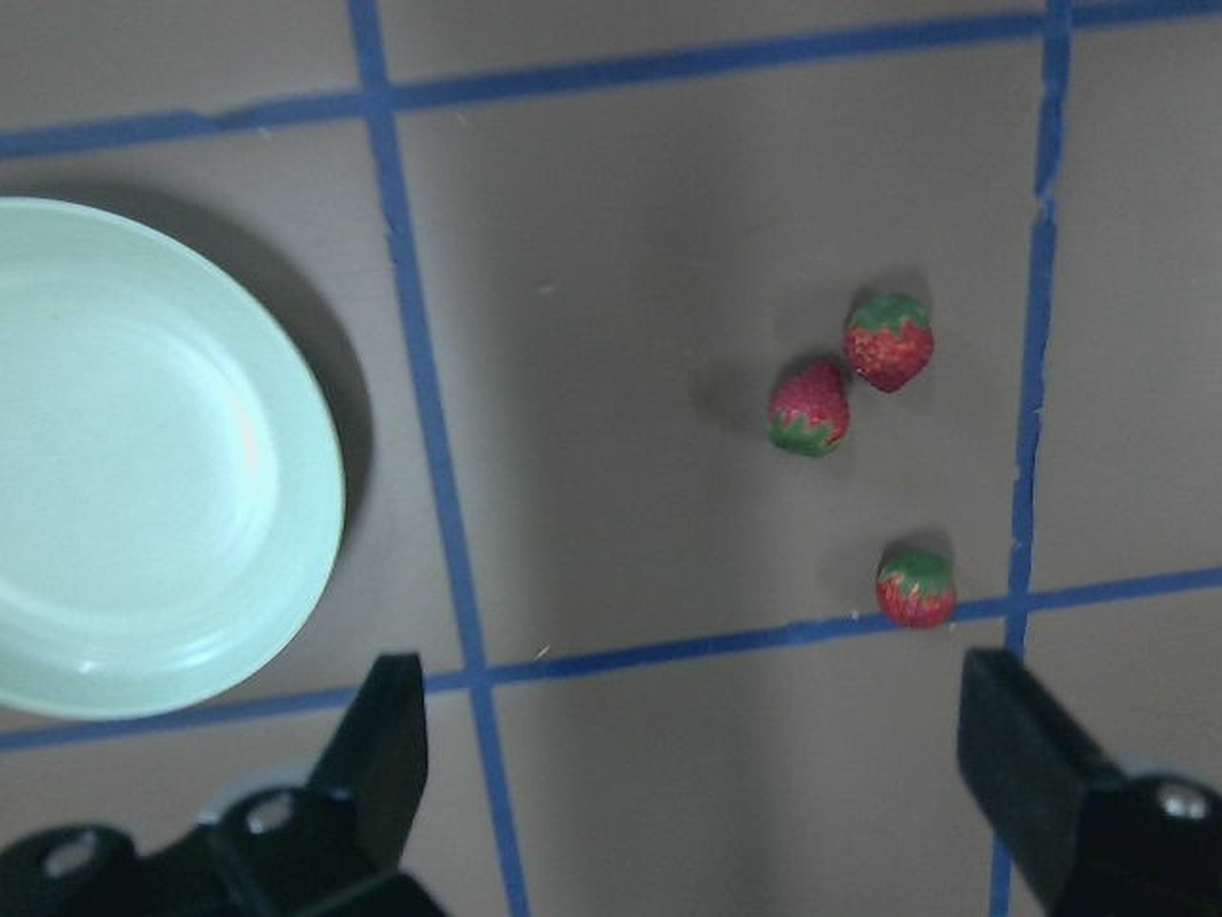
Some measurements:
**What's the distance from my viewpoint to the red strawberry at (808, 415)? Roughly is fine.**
33 cm.

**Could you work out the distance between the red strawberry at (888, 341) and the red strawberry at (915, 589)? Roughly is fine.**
10 cm.

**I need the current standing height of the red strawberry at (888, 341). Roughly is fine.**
3 cm.

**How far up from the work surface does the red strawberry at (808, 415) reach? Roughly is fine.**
3 cm.

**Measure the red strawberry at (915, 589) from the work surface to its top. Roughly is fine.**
3 cm.

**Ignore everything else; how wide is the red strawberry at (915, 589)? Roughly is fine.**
3 cm.

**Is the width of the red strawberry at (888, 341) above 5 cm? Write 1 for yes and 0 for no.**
0

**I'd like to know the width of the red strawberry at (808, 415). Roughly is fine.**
3 cm.

